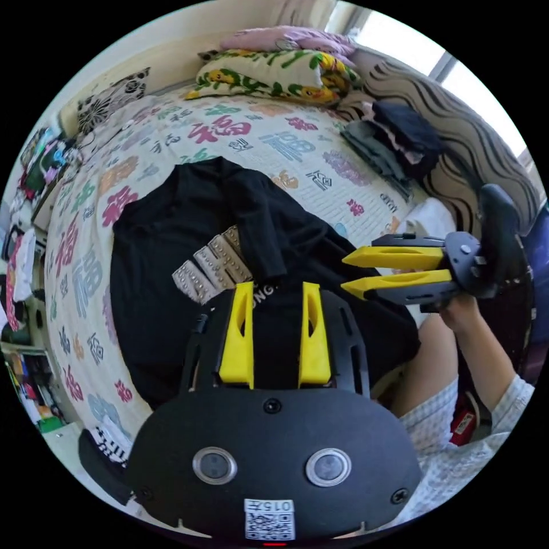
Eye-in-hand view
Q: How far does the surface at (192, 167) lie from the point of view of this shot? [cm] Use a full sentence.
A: Looking through the camera, the surface at (192, 167) is about 32.1 cm away.
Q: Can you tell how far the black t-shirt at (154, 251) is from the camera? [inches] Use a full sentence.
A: Relative to the camera, the black t-shirt at (154, 251) sits at a depth of 11.2 in.
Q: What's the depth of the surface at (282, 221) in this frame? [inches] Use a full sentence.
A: The camera sees the surface at (282, 221) at a depth of 12.4 in.
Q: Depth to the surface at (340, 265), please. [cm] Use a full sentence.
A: The surface at (340, 265) sits 31.3 cm from the camera.
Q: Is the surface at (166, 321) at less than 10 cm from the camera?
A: No
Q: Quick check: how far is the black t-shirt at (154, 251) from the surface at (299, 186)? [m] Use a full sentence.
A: Going straight from the black t-shirt at (154, 251) to the surface at (299, 186) covers 0.381 m.
